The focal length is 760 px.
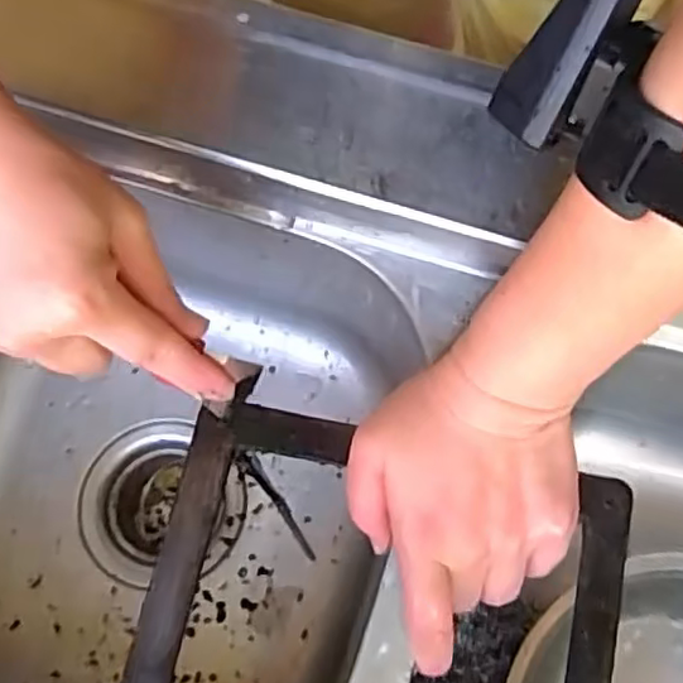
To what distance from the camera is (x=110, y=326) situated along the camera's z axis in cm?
30.2

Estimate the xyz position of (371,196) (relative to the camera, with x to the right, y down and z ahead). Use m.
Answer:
(0.016, -0.071, 0.371)

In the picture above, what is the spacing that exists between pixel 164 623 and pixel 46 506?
215 millimetres

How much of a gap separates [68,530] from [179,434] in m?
0.093

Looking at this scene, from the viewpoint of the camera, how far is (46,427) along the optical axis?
20.85 inches

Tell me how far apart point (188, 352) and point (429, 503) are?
4.78 inches

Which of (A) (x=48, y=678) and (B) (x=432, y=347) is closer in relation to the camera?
(B) (x=432, y=347)

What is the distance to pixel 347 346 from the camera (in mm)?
513

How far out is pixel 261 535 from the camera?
1.671 feet

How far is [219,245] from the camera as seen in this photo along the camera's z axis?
45.1cm

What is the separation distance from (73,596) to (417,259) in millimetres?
319

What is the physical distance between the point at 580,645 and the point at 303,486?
22.9cm

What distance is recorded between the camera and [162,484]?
0.564 meters

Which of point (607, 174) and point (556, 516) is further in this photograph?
point (556, 516)

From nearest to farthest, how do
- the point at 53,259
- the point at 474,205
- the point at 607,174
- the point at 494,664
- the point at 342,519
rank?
the point at 607,174, the point at 53,259, the point at 474,205, the point at 494,664, the point at 342,519

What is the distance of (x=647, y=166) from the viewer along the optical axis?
0.229 m

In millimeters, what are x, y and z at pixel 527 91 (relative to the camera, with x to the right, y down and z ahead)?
(69, -92, 273)

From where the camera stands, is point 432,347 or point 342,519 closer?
point 432,347

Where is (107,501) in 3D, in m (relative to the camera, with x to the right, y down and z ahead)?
(-0.154, 0.107, 0.523)

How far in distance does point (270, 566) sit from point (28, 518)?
0.163 meters

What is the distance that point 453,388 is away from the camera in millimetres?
327

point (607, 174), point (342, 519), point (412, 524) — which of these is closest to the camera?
point (607, 174)

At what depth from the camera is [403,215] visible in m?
0.369
